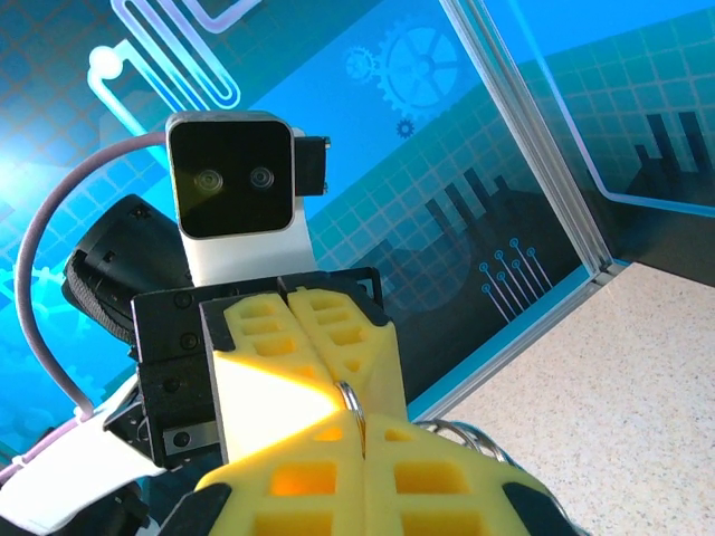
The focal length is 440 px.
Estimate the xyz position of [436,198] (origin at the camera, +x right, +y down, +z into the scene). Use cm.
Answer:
(13.4, -12.9, 76.2)

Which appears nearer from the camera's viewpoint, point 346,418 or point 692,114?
point 346,418

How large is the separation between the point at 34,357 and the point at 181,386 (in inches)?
27.31

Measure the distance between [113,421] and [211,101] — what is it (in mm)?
502

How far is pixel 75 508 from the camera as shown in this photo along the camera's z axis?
0.359 metres

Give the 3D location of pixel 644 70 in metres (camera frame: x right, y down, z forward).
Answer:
(0.332, -0.235, 0.504)

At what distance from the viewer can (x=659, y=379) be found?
58.6cm

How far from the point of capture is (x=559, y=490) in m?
0.556

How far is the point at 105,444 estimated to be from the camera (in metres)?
0.310

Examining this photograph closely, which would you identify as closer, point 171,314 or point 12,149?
point 171,314

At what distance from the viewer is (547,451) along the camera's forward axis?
23.84 inches

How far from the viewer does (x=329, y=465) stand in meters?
0.070

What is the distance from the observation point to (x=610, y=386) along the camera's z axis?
0.621 m

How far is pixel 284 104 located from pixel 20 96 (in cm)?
35.0

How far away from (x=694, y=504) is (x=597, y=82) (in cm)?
51.4

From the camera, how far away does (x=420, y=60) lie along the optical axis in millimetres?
689

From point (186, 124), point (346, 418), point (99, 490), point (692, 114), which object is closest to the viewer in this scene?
point (346, 418)
